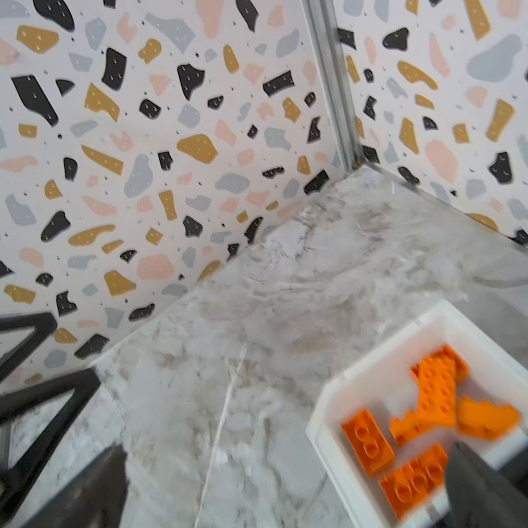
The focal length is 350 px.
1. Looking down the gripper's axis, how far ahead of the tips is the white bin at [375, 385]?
The white bin at [375, 385] is 19.6 cm ahead.
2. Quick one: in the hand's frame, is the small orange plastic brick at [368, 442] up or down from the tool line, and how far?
You'd move 21.0 cm down.
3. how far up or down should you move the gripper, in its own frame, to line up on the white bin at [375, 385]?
It's 17.4 cm down.
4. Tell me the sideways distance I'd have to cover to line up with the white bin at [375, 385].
Maybe 9.1 cm right.
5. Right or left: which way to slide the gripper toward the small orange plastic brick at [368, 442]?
Right!
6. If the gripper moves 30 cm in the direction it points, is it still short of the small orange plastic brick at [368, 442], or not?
No.
